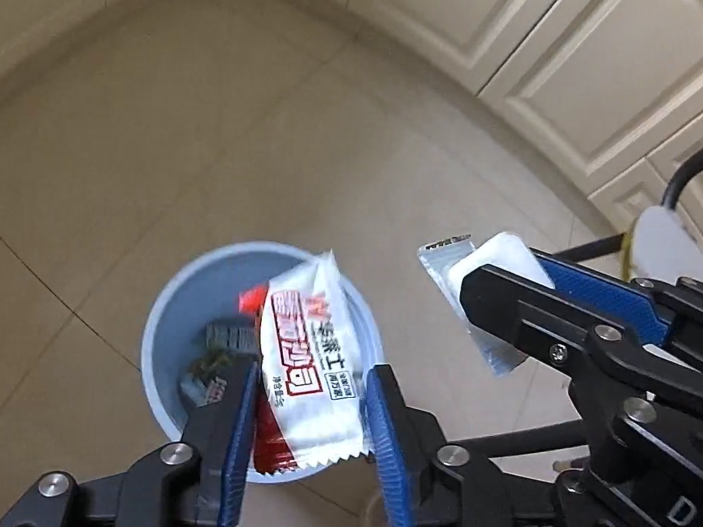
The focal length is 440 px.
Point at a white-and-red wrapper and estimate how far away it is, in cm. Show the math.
Location: (314, 387)
Opposite edges: (262, 366), (360, 357)
Size in the image = sqrt((360 - 262)^2 + (366 - 357)^2) = 98 px
Real size ≈ 2.8 cm
Distance = focal length * real size / size in the image = 440 * 2.8 / 98 = 12.6 cm
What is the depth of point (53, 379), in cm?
62.2
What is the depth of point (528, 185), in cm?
110.4
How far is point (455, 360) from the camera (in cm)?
85.5
